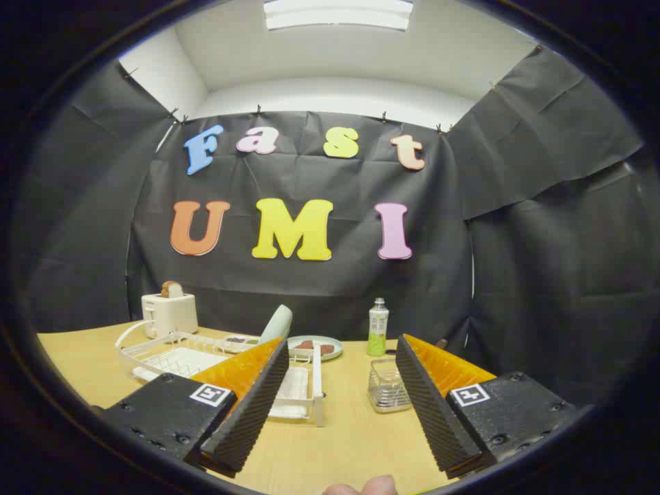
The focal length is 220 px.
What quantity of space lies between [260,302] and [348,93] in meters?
1.728

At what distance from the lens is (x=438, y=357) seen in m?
0.099

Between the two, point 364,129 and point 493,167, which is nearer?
point 493,167

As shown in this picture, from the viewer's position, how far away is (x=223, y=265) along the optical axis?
35.83 inches

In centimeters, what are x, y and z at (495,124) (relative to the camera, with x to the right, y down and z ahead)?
(81.9, -73.8, 69.8)

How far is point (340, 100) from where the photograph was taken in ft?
4.108

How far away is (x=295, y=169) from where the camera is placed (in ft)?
3.405

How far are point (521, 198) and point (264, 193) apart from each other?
3.797 feet

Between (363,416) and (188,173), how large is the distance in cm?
133.4

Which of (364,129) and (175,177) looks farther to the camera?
(364,129)

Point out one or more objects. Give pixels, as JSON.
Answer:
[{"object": "counter", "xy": [325, 440]}]

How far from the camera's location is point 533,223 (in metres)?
0.574

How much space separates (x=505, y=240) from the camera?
739 mm

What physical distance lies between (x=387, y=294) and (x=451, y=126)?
1359 mm

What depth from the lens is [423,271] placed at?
3.221 feet

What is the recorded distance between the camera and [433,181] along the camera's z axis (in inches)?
42.14

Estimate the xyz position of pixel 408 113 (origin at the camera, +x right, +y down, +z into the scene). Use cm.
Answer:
(54.2, -113.1, 124.7)

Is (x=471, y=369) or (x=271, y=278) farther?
(x=271, y=278)
